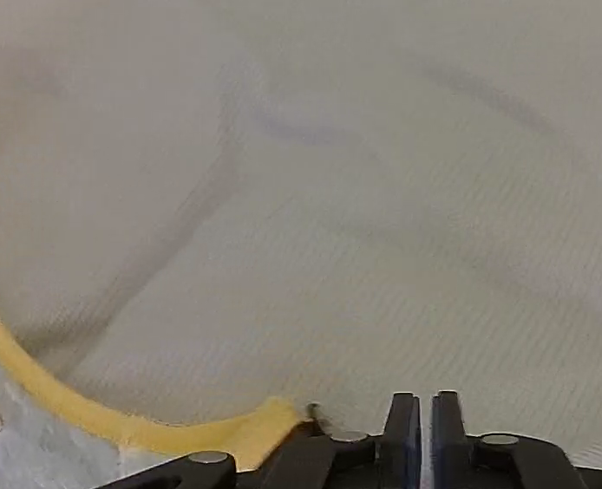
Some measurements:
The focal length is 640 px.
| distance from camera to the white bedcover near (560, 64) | 24.5 cm |
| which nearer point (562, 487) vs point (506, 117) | point (562, 487) |
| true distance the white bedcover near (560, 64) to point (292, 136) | 11.3 cm |
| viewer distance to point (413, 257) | 19.4 cm |
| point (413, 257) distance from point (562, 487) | 12.2 cm |
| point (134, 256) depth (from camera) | 21.7 cm |
